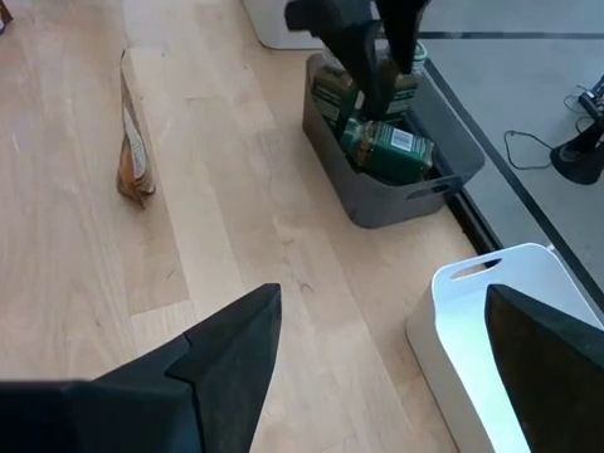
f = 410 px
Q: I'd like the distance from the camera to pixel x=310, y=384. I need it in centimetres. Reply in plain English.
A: From the viewpoint of this photo, pixel x=310, y=384 is 33.2 centimeters away.
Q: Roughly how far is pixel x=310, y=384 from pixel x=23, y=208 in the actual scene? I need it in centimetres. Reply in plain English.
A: A string stretched from pixel x=310, y=384 to pixel x=23, y=208 would measure 29.3 centimeters.
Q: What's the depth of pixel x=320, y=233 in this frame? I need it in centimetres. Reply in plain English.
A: The distance from the camera to pixel x=320, y=233 is 41.7 centimeters.
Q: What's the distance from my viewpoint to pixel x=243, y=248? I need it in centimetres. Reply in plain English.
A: The distance between the camera and pixel x=243, y=248 comes out to 39.3 centimeters.
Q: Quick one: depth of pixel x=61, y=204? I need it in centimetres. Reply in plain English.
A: The scene depth at pixel x=61, y=204 is 38.9 centimeters.
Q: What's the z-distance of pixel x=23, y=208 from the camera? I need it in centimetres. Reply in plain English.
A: From the lens, pixel x=23, y=208 is about 38.1 centimeters away.
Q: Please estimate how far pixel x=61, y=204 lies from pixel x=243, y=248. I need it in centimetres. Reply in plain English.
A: In the real scene, pixel x=61, y=204 and pixel x=243, y=248 are separated by 16.7 centimeters, point to point.
